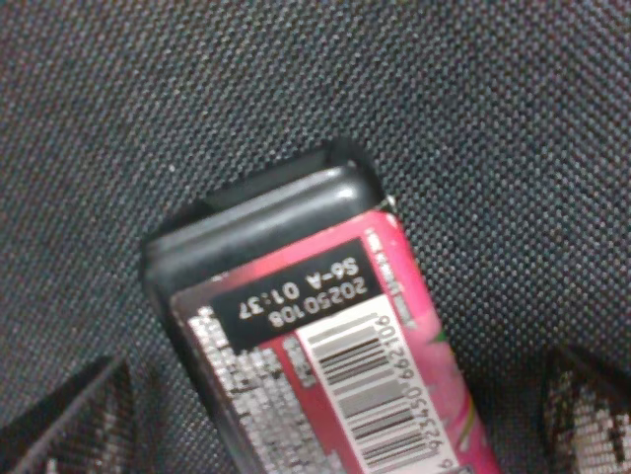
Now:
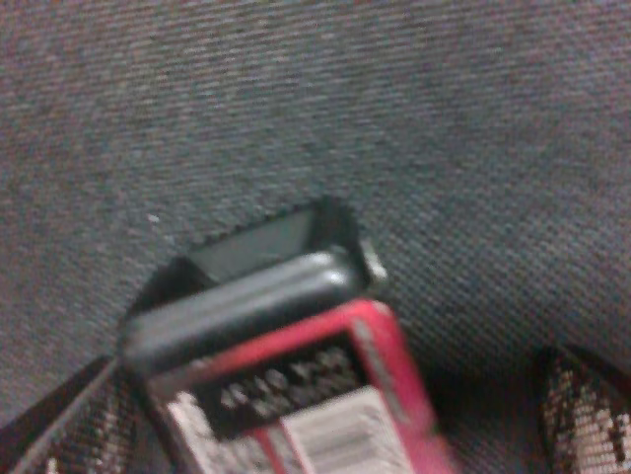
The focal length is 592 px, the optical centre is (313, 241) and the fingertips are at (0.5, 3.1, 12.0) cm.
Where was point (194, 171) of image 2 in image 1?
[212, 119]
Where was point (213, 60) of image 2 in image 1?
[229, 6]
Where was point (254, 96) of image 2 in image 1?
[269, 40]
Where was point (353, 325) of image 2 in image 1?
[365, 235]
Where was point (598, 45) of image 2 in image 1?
out of view
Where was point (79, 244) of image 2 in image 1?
[101, 198]
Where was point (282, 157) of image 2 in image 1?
[297, 101]
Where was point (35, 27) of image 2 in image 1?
out of view
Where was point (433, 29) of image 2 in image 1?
out of view
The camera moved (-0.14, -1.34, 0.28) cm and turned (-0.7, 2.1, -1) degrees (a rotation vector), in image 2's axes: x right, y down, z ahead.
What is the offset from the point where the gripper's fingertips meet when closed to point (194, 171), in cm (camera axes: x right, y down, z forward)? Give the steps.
Match in image 1: (212, 119)
Lens distortion: small
Without the rotation = (212, 119) rotated by (0.7, -2.1, 1) degrees = (191, 109)
Parallax in y = 109 − 171 = -62 px
Pixels from centre = 109 − 241 = -132 px
Depth = (focal length × move down − pixels from centre × move ahead) ÷ parallax = (592 × (-1.34) − (-132) × 0.28) ÷ (-62) = (-793.28 − (-36.96)) ÷ (-62) = -756.32 ÷ (-62) = 12.2 cm
Right of the camera = (x − centre x) × depth ÷ focal length = (194 − 313) × 12.2 ÷ 592 = -2.5 cm
Down from the camera = (y − centre y) × depth ÷ focal length = (171 − 241) × 12.2 ÷ 592 = -1.4 cm
From the fingertips = (right, down, depth) − fingertips = (-2.5, -1.4, 12.2) − (0.5, 3.1, 12.0) = (-3.0, -4.5, 0.2) cm
Between the fingers? no
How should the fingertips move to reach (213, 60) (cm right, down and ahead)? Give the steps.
Match in image 1: (229, 6)
Lens distortion: small
Without the rotation = (229, 6) rotated by (0.7, -2.1, 1) degrees = (210, -5)
Parallax in y = -5 − 60 = -65 px
Pixels from centre = -5 − 241 = -246 px
Depth = (focal length × move down − pixels from centre × move ahead) ÷ parallax = (592 × (-1.34) − (-246) × 0.28) ÷ (-65) = (-793.28 − (-68.88)) ÷ (-65) = -724.4 ÷ (-65) = 11.1 cm
Right of the camera = (x − centre x) × depth ÷ focal length = (213 − 313) × 11.1 ÷ 592 = -1.9 cm
Down from the camera = (y − centre y) × depth ÷ focal length = (60 − 241) × 11.1 ÷ 592 = -3.4 cm
From the fingertips = (right, down, depth) − fingertips = (-1.9, -3.4, 11.1) − (0.5, 3.1, 12.0) = (-2.4, -6.5, -0.9) cm
Between the fingers? no
